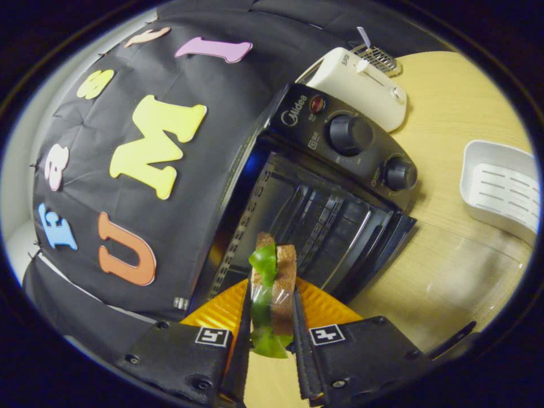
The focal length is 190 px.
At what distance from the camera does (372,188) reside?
0.149 m

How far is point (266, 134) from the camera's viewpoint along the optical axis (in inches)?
4.41

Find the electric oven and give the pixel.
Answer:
[318,215]

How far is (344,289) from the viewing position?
203 millimetres

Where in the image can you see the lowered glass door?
(454, 283)

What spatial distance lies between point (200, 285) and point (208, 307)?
5.6 cm

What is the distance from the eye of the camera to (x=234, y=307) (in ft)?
0.295

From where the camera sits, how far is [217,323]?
70 millimetres

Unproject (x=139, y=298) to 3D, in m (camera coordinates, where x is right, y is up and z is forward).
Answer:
(-0.632, -0.516, 0.587)

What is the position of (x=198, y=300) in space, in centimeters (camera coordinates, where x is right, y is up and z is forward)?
(-6.8, -10.2, 13.8)

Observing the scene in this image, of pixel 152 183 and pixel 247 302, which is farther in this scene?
pixel 152 183

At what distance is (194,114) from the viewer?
48.6 cm

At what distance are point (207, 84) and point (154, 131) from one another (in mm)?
255

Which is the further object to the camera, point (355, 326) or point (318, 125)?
point (318, 125)

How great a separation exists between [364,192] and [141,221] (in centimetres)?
66.9

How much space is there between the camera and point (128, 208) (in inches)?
19.86

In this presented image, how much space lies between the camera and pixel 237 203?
0.406ft

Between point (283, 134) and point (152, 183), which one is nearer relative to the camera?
point (283, 134)

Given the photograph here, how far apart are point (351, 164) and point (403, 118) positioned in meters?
0.211
